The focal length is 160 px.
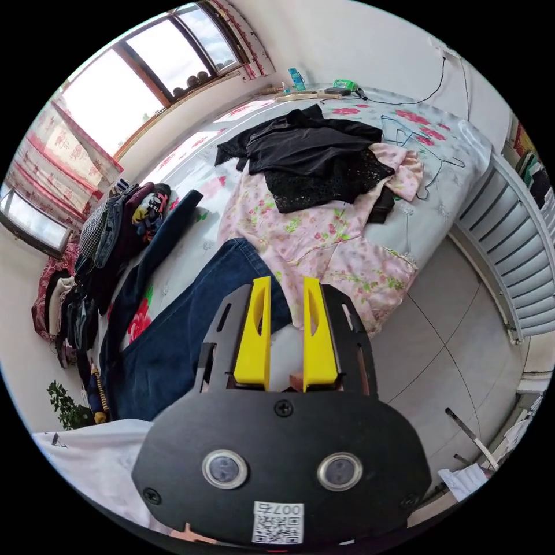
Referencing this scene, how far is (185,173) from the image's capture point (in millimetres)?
656

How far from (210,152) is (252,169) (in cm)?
50.4

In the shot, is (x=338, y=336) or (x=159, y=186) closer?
(x=338, y=336)

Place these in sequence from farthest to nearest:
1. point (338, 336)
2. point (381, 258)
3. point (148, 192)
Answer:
point (148, 192) > point (381, 258) > point (338, 336)

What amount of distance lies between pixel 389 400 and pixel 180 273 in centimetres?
130.6

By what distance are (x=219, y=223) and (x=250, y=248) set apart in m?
0.173

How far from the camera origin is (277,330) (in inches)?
10.93

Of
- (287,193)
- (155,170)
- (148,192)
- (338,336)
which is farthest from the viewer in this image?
(155,170)

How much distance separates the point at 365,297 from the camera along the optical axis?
0.796 ft

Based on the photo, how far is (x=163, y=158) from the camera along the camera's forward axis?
3.393ft

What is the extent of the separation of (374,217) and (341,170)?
0.408 feet

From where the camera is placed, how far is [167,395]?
0.289m

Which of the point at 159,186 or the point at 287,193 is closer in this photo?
the point at 287,193

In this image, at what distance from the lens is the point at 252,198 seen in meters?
0.385

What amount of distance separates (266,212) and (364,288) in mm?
264

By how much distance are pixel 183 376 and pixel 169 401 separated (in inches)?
4.05

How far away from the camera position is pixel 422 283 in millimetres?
848

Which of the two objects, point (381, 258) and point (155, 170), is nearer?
point (381, 258)

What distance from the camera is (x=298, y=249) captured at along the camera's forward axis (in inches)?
11.97

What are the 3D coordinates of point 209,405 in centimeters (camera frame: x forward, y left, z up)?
(4.4, 2.4, -4.3)

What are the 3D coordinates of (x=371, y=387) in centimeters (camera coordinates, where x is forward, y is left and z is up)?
(5.3, -4.0, -4.4)

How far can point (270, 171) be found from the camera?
378 millimetres

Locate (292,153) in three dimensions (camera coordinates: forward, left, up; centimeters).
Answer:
(35.1, -4.1, 34.2)
